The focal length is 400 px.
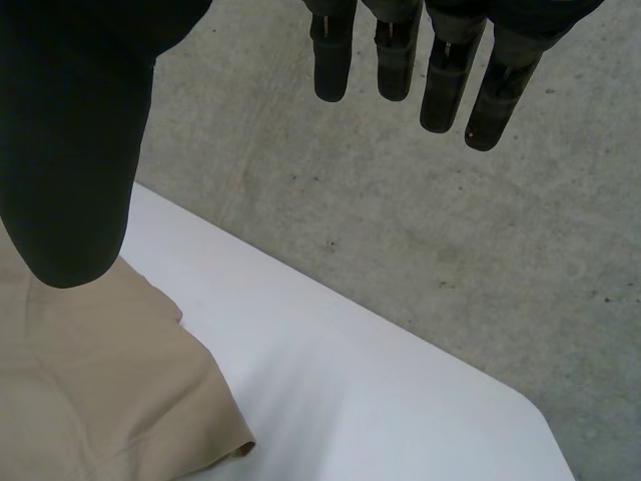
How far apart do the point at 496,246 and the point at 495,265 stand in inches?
1.27

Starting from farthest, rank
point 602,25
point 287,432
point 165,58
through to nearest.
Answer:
1. point 165,58
2. point 602,25
3. point 287,432

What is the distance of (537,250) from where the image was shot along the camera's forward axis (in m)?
0.629

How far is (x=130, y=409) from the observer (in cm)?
31.3

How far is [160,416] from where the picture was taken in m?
0.317

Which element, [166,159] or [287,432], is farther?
[166,159]

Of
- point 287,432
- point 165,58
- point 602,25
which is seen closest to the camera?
point 287,432

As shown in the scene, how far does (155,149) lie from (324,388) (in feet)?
1.814

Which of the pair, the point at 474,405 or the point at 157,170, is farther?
the point at 157,170

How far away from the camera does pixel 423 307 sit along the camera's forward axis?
27.29 inches

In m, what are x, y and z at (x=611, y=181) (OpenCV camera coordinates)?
(0.441, -0.083, 0.585)

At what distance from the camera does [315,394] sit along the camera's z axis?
0.432m

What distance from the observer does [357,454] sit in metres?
0.375

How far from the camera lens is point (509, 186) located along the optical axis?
619 mm

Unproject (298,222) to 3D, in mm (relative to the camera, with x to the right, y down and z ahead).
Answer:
(-32, -26, 714)

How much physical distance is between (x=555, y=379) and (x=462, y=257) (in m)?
0.264

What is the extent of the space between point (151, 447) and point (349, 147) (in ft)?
1.690

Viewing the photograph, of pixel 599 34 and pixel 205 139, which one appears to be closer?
pixel 599 34

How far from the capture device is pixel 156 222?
649 mm

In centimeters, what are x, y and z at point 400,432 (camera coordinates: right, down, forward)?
(9.2, 21.6, 43.5)

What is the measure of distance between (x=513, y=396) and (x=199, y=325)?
534 mm

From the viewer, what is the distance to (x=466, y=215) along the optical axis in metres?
0.644

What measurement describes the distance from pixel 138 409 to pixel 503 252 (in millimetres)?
566
